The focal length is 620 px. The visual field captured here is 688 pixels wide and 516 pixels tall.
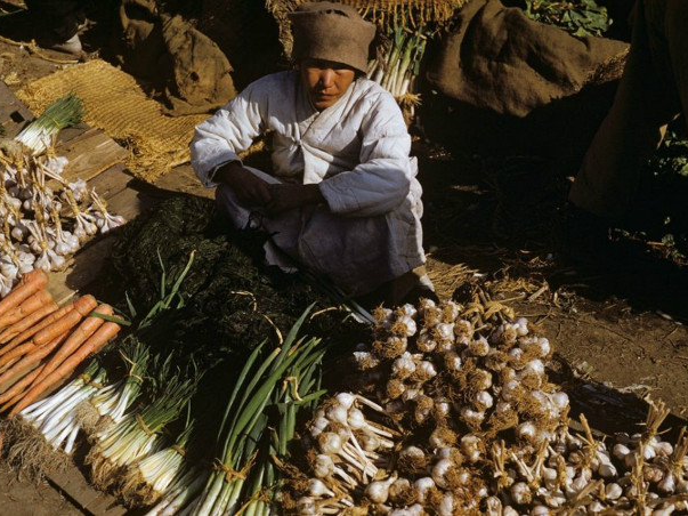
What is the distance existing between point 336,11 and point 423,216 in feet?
6.15

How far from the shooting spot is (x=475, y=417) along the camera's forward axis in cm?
254

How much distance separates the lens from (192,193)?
16.1 ft

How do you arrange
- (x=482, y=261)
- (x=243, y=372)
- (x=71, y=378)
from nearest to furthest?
1. (x=243, y=372)
2. (x=71, y=378)
3. (x=482, y=261)

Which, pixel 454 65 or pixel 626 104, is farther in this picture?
pixel 454 65

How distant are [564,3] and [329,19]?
287cm

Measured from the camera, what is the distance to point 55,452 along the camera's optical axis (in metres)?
3.02

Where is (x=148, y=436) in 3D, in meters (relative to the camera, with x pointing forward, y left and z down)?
(3.04, 0.96, 0.88)

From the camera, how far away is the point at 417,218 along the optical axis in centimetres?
375

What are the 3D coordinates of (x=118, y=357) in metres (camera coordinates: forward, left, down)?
(3.44, 1.27, 0.56)

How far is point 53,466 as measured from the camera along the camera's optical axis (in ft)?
9.80

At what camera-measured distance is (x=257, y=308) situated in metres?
3.10

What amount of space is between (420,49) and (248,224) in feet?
8.56

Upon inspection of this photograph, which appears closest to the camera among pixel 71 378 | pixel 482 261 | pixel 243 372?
pixel 243 372

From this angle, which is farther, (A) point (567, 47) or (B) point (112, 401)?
(A) point (567, 47)

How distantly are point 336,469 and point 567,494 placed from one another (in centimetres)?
93

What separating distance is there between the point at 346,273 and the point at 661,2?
7.56ft

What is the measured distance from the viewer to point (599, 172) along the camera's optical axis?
13.2 ft

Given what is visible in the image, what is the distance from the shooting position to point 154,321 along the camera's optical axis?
3.27m

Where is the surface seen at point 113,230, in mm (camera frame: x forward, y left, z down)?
(4135, 1554, -189)

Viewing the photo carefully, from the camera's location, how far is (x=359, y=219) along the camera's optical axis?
3600 mm

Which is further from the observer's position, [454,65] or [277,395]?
[454,65]

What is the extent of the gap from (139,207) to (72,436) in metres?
1.80
